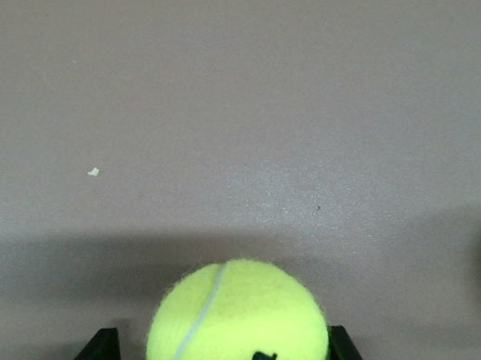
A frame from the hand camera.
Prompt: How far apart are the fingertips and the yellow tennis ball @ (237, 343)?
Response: About 0.060 m from the yellow tennis ball @ (237, 343).

